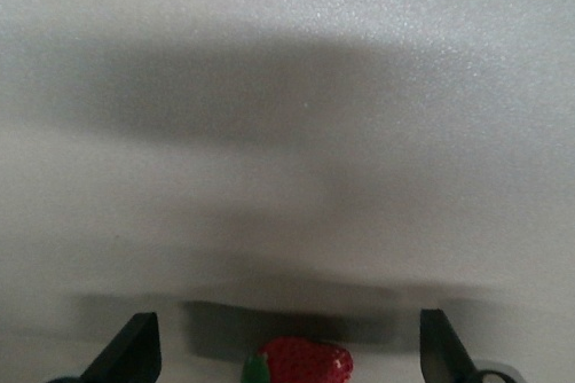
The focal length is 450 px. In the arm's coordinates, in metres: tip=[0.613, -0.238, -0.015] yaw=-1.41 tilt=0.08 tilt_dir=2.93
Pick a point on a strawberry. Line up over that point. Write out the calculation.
Strawberry: at (296, 377)
Going straight down, the gripper lands at: (290, 322)
Gap right in the image ≈ 0.003 m
Gap up in the image ≈ -0.004 m
Image right, in the arm's axes = (cos(yaw), sin(yaw)) = (cos(-1.41), sin(-1.41)) = (0.160, -0.987)
Image up, in the arm's axes = (-sin(yaw), cos(yaw)) = (0.987, 0.160)
Move = gap right × image right + gap up × image up = 0.003 × (0.160, -0.987) + (-0.004) × (0.987, 0.160) = (-0.003, -0.004) m
New position = tip + move = (0.613, -0.238) + (-0.003, -0.004) = (0.610, -0.242) m
Length of the move = √((-0.003)² + (-0.004)²) = 0.005 m
Lined up already (within 0.02 m)? 0.005 < 0.02, so yes
